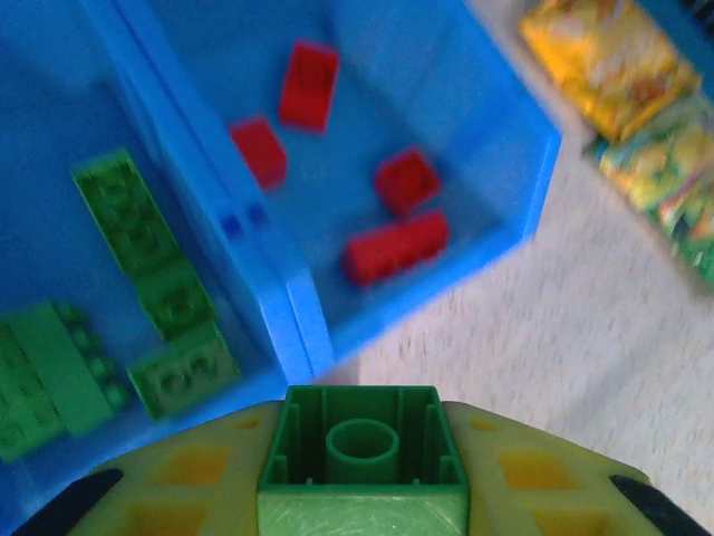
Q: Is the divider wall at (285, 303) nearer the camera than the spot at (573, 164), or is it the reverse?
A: the divider wall at (285, 303)
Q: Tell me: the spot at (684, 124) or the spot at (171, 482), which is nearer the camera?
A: the spot at (171, 482)
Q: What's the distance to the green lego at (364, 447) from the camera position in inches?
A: 3.4in
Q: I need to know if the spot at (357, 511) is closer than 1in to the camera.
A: no
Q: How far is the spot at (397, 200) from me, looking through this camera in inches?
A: 11.0in
